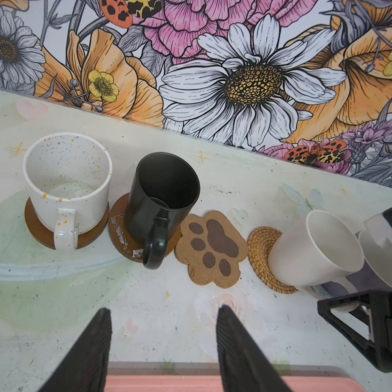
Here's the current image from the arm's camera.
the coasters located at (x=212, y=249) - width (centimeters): 10.9
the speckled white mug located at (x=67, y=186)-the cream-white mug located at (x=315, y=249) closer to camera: cream-white mug
